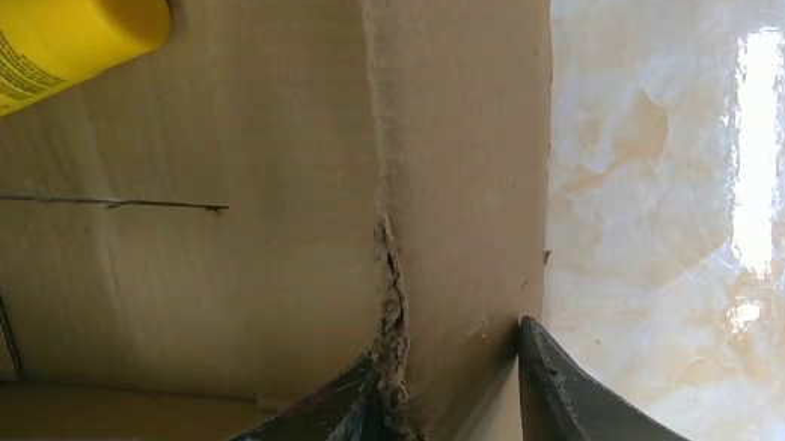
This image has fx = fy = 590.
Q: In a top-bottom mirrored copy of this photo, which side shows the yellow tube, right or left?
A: Left
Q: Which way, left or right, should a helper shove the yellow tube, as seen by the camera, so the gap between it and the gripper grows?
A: Left
